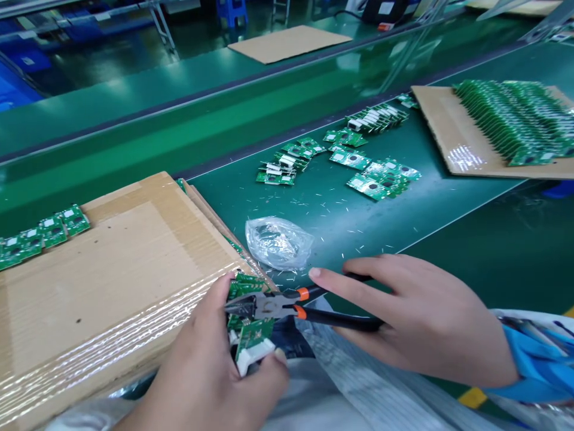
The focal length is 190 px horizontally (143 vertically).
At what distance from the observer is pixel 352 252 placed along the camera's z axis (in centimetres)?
32.5

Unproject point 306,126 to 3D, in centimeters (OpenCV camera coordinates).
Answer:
(3.9, -27.7, 46.8)

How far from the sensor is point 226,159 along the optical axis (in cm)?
39.6

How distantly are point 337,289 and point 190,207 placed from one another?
241mm

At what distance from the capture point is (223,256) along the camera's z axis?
239 millimetres

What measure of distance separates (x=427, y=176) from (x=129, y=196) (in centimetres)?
54.7

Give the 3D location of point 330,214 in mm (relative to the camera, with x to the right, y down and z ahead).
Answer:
(69, -3, 354)

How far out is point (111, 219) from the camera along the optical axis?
24.6 cm

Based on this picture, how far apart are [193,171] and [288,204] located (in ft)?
0.738

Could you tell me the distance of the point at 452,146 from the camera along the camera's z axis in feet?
1.512

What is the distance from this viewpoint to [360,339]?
0.158 meters

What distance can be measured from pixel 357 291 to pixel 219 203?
0.278m

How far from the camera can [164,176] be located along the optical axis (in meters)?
0.298

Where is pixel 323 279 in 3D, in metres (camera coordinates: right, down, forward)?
(0.024, 0.062, 0.149)

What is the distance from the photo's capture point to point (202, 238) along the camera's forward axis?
0.249 meters

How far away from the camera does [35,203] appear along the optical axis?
323 mm

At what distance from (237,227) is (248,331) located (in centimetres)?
21.6

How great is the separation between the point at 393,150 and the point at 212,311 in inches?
19.68
